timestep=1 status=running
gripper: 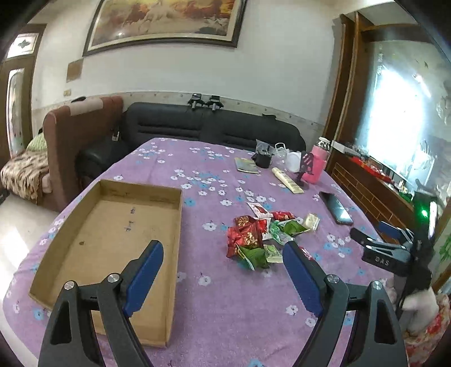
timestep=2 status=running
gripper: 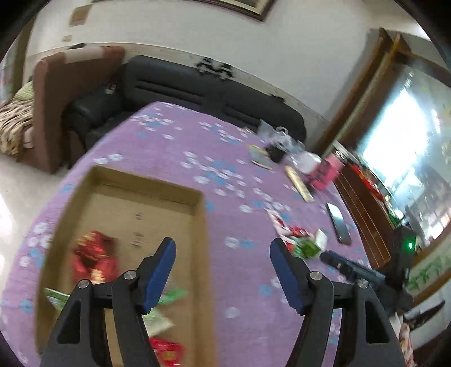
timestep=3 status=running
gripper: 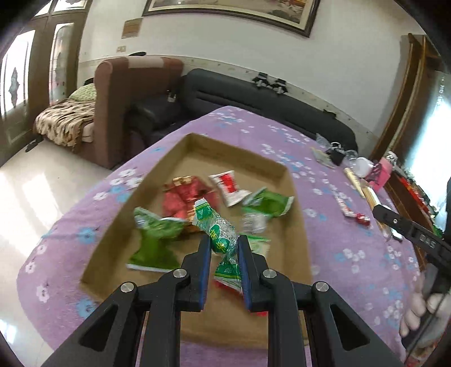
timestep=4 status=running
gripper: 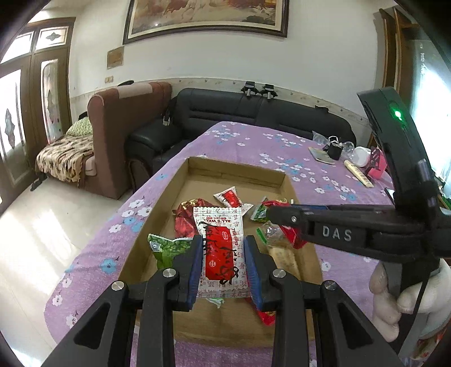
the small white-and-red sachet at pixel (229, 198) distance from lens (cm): 27.2
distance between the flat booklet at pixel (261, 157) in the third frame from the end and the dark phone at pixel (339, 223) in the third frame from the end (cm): 35.6
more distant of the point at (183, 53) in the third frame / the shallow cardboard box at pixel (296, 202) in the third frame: point at (183, 53) in the third frame
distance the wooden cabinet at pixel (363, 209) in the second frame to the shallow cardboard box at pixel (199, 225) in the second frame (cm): 118.0
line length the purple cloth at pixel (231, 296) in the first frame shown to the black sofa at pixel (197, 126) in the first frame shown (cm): 147.5
